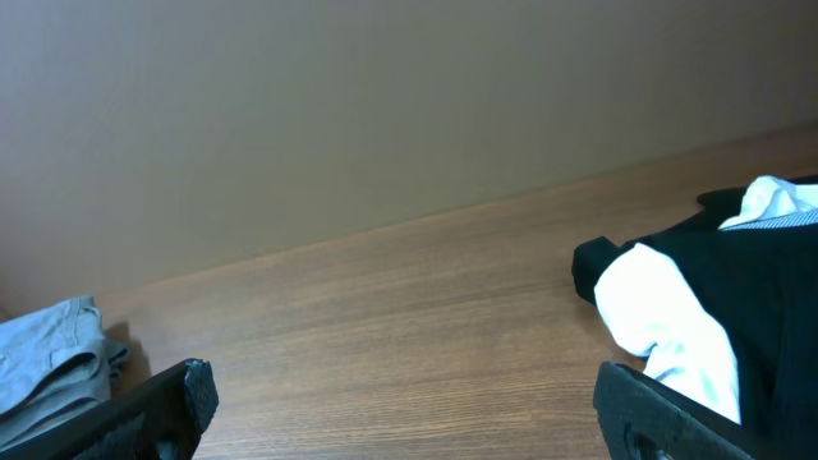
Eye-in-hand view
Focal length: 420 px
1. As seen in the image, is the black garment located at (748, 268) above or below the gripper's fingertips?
above
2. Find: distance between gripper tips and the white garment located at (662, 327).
261 millimeters
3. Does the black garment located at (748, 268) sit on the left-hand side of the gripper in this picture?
no
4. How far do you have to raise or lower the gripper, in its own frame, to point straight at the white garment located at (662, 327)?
down: 109 millimeters
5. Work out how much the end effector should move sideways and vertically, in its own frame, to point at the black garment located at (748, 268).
right: 266 millimeters, then down: 91 millimeters
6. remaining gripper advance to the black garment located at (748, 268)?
208 millimeters
